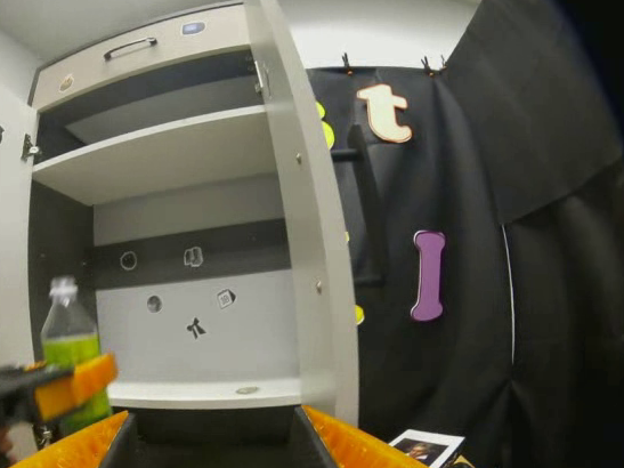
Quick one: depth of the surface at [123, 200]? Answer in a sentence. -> The surface at [123, 200] sits about 73.5 cm away.
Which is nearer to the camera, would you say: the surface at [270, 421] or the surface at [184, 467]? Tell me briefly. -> The surface at [184, 467], I think.
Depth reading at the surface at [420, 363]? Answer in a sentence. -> I'd estimate 92.6 cm.
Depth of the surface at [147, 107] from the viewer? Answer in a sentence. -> The surface at [147, 107] sits about 64.9 cm away.
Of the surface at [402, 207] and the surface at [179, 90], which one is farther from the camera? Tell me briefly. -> the surface at [402, 207]
